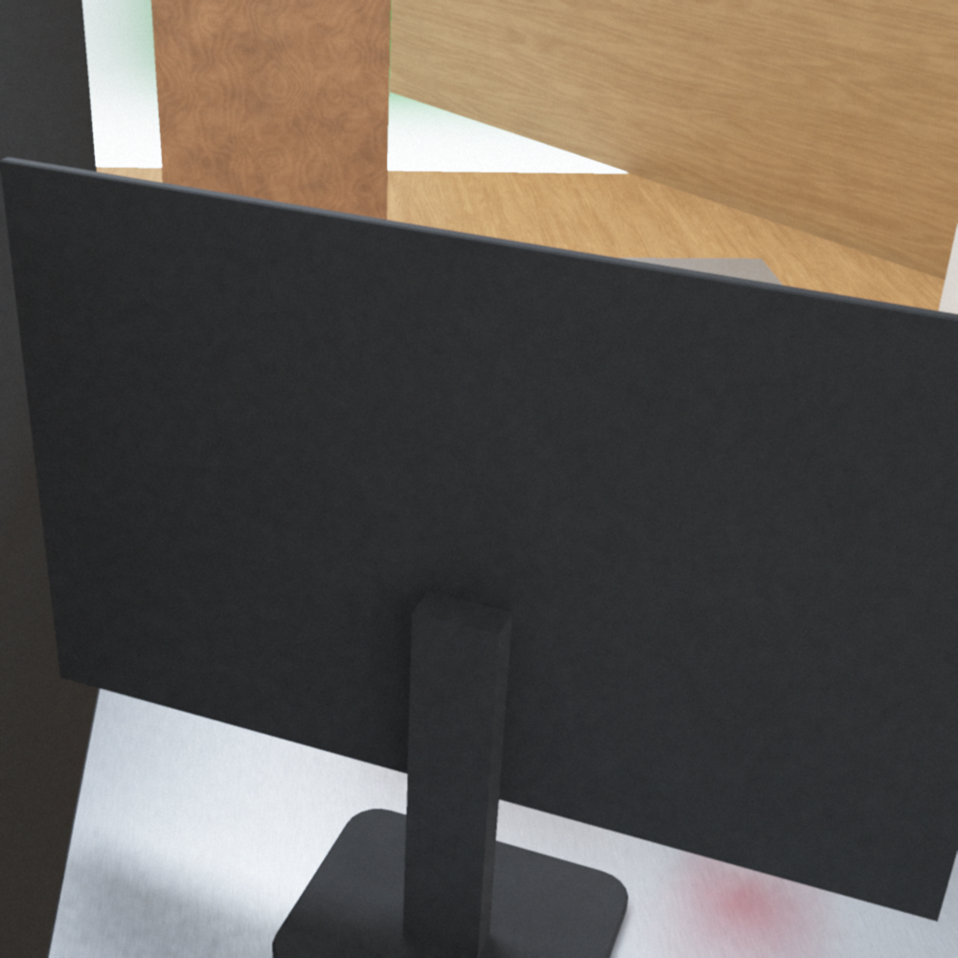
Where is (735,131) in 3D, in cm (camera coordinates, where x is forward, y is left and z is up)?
(532.0, -95.6, 129.6)

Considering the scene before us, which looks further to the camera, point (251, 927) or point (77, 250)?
point (251, 927)

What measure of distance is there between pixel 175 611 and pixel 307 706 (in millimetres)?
109

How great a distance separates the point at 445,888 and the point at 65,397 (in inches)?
15.99

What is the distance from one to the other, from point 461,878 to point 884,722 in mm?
302

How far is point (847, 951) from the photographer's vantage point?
3.296ft

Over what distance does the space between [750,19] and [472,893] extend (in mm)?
4705

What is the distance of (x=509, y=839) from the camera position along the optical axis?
108.6cm

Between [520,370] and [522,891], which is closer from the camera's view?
[520,370]

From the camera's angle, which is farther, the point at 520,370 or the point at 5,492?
the point at 5,492

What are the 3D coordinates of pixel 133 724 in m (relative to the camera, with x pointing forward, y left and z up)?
(1.183, 0.287, -0.204)

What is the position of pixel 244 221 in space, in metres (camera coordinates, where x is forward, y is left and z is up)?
(0.802, 0.132, 0.145)

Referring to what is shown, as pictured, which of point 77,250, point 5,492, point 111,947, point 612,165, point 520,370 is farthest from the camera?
point 612,165

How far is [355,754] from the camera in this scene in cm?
95.9

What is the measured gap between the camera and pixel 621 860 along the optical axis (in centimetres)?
107.2

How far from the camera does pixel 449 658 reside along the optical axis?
85.9 centimetres

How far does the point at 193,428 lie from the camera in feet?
2.89

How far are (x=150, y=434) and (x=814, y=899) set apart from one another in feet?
1.92

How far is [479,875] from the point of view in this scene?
93.3cm

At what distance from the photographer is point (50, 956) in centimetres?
96.7

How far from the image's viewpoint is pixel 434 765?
90.3cm

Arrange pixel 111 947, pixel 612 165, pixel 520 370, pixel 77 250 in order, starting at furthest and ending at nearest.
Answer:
pixel 612 165
pixel 111 947
pixel 77 250
pixel 520 370

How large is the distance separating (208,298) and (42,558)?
86.1 centimetres
